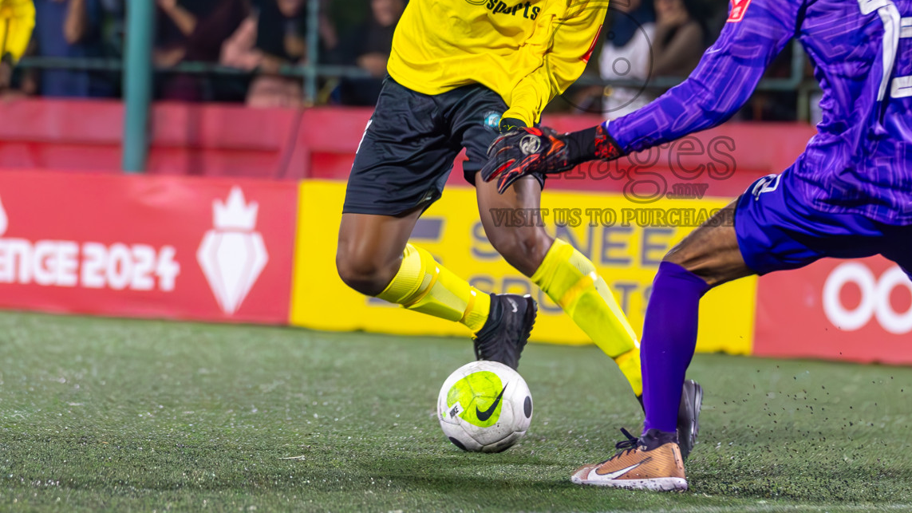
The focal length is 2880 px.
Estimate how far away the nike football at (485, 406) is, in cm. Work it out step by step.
Endpoints: (437, 406), (533, 406)
Physical span: about 30.4 cm
Apparent span = 533 - 437 = 96 px
Distance = focal length * physical span / apparent span = 2880 * 30.4 / 96 = 912.0 cm
